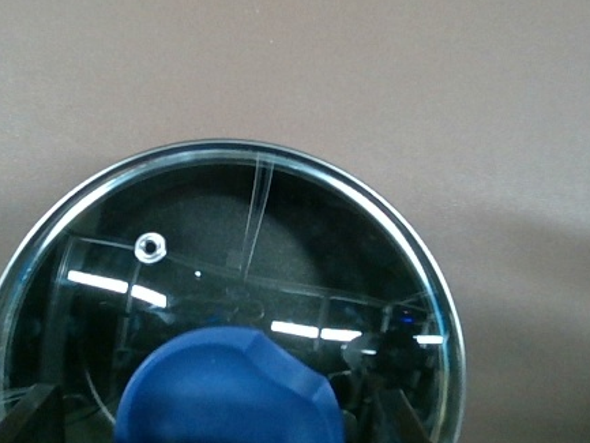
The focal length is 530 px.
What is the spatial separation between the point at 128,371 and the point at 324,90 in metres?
0.167

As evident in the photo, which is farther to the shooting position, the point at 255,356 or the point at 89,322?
the point at 89,322

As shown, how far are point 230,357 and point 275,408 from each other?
0.056ft

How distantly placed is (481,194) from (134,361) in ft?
0.637

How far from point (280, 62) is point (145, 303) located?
5.74 inches

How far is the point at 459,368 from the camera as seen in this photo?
7.47 inches

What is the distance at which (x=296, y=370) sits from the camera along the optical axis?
0.463 feet

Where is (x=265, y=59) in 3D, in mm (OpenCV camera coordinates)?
(-16, -83, 270)

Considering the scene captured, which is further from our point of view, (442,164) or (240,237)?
(442,164)

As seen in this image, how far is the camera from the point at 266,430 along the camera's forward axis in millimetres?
135

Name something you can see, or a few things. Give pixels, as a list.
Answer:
- glass lid [221,281]

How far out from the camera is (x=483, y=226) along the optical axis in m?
0.284

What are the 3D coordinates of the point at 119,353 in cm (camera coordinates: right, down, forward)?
(-6.4, 4.8, 18.6)

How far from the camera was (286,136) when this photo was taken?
27.1 cm

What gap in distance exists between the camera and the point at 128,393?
5.22 inches

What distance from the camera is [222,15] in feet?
0.875

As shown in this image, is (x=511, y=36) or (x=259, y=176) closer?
(x=259, y=176)

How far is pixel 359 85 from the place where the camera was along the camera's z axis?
0.276 metres
